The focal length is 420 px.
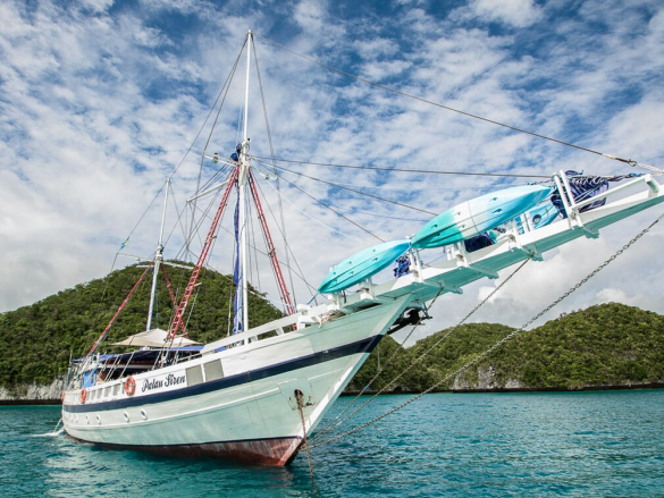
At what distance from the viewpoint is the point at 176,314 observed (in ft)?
65.8

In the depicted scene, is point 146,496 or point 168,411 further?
point 168,411

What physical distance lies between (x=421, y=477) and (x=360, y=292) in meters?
6.87

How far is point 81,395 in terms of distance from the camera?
22903 mm

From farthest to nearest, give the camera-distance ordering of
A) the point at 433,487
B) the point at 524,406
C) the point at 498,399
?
the point at 498,399, the point at 524,406, the point at 433,487

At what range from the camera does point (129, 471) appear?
1534cm

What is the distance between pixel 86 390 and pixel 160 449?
24.4 feet

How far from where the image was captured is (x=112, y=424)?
63.3ft

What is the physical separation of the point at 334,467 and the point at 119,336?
242 ft

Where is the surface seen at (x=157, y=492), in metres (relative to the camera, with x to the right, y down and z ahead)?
(-5.18, 7.25, 12.28)

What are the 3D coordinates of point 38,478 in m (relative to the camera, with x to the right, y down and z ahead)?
(-10.76, 8.41, 15.15)

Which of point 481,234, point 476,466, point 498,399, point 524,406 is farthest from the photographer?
point 498,399

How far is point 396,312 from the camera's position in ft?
41.4

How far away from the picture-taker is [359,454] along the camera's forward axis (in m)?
18.7

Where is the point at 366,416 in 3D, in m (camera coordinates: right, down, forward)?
(3.29, 16.27, 40.20)

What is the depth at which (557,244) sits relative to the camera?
1024 cm

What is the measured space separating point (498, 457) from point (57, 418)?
171 feet

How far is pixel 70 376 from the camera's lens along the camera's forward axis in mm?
32034

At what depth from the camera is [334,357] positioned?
1320cm

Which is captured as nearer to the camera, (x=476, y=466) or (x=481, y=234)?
(x=481, y=234)

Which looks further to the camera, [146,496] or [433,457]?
[433,457]

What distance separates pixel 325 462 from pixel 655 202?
1416 centimetres

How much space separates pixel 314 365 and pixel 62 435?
88.7ft
